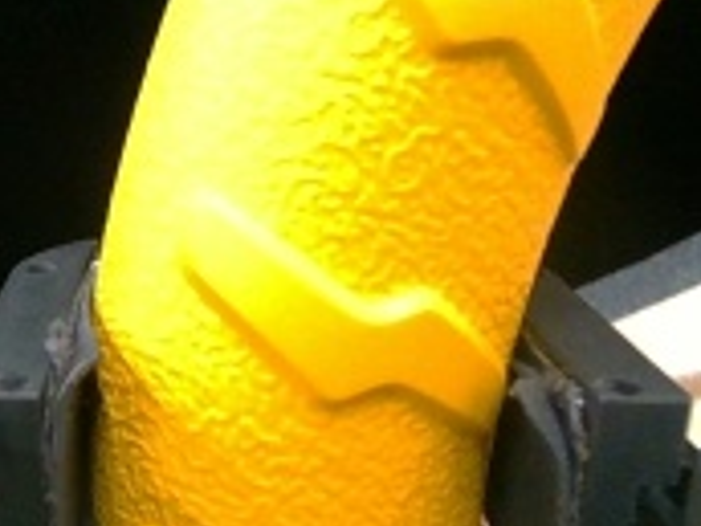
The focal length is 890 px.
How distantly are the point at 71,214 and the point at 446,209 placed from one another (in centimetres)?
105.0

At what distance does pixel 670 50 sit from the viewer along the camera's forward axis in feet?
4.278

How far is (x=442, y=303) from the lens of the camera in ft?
0.247

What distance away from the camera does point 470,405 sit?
0.081m

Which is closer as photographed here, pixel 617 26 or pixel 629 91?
pixel 617 26

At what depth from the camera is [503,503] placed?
3.41 inches

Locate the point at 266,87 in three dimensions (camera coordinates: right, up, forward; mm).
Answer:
(-7, 14, 70)

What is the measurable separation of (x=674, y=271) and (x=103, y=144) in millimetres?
837

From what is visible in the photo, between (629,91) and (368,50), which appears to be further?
(629,91)

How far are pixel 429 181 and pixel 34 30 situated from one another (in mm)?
1001

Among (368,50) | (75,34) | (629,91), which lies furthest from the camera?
(629,91)

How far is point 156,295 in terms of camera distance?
0.075 metres

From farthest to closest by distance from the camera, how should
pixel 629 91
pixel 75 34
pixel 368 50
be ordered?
pixel 629 91
pixel 75 34
pixel 368 50

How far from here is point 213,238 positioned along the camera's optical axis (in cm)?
7.2

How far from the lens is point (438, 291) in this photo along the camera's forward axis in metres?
0.075

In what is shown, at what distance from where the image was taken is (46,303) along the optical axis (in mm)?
85

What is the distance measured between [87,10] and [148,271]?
0.990 m

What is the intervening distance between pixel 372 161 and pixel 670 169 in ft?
4.582

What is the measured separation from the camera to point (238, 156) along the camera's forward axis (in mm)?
71

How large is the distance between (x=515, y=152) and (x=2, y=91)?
1018mm

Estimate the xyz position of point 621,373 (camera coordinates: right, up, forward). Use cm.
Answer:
(2.3, -1.0, 8.1)

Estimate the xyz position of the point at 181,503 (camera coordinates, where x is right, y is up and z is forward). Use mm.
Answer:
(-15, -21, 77)

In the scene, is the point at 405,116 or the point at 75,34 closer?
the point at 405,116
